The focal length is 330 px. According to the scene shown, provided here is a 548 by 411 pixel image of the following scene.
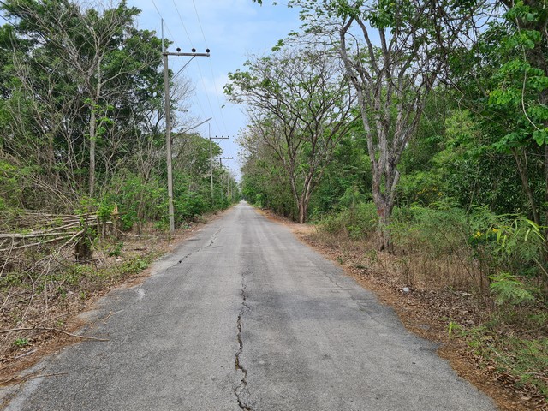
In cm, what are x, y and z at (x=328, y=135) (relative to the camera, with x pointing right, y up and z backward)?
(372, 477, -2256)

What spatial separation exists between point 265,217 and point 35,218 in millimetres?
25918

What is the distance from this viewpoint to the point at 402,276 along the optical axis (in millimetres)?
6902

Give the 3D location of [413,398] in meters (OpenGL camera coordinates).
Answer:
(1.21, -1.66, -2.84)

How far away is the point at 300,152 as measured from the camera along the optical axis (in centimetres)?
2623

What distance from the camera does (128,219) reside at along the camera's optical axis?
12.3 metres

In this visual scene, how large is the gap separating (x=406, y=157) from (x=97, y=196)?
35.8 ft

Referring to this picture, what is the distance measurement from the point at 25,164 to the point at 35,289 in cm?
661

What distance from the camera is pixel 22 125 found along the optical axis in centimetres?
1077

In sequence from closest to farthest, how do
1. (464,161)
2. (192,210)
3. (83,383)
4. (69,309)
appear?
(83,383) < (69,309) < (464,161) < (192,210)

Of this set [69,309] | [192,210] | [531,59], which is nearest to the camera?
[531,59]

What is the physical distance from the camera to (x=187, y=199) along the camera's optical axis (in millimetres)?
19328

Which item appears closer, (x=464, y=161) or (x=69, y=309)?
(x=69, y=309)

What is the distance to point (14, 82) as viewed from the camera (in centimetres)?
1288

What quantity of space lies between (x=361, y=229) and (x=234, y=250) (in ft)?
15.5

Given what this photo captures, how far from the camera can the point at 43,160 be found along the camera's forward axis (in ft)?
38.0

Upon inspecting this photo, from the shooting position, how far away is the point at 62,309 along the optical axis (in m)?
5.23

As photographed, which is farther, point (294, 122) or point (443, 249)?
point (294, 122)

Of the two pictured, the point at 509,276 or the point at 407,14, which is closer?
the point at 509,276

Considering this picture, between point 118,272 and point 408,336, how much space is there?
6.22 m

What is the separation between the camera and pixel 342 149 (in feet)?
85.3

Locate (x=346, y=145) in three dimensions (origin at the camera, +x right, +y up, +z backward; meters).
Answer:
(5.61, 4.61, -25.58)

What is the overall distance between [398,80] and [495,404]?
8509 mm
